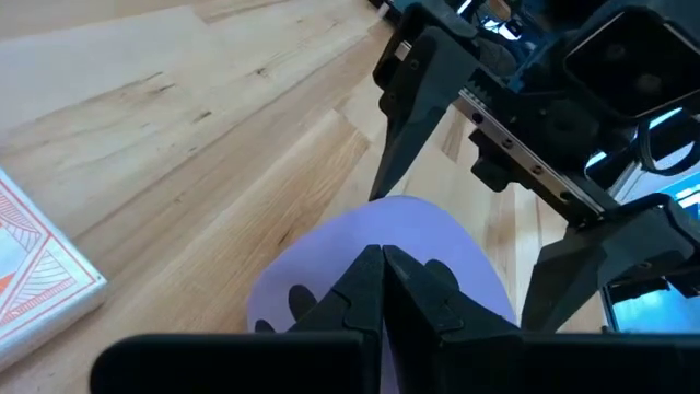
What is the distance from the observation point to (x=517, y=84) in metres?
0.174

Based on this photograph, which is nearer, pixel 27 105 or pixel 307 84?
pixel 27 105

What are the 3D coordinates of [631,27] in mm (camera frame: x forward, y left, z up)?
(132, -105, 65)

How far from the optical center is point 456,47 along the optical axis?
15.4cm

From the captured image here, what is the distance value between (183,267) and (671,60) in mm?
215

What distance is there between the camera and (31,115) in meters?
0.156

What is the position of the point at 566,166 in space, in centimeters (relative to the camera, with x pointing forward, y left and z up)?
(17.9, -10.9, 1.7)

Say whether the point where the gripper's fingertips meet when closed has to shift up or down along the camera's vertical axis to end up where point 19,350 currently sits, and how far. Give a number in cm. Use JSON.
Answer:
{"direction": "down", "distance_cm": 2.7}

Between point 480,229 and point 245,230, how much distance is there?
8.94 inches

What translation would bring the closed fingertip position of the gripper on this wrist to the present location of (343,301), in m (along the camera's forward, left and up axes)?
(-0.040, 0.012, -0.001)

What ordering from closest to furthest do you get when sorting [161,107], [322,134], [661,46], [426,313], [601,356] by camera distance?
[601,356], [426,313], [661,46], [161,107], [322,134]

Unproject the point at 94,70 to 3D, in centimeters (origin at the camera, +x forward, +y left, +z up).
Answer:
(18.8, 13.8, 6.9)

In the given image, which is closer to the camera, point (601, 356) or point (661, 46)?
point (601, 356)

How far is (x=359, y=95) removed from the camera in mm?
337

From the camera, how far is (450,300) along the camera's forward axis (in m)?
0.070

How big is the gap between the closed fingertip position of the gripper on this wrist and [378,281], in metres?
0.030

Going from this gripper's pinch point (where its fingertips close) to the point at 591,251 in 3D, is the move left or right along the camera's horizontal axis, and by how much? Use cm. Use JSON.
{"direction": "right", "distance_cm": 9.7}

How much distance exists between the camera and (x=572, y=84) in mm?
162

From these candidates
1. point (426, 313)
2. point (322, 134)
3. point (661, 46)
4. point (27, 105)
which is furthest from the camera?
point (322, 134)

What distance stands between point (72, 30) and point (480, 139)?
23.4cm

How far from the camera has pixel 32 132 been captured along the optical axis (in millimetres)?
153

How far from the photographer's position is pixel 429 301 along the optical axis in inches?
2.74

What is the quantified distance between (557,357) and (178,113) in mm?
218

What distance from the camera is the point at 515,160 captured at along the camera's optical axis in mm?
189

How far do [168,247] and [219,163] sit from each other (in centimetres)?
6.0

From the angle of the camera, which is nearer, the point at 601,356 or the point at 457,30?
the point at 601,356

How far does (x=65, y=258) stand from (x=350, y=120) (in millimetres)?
226
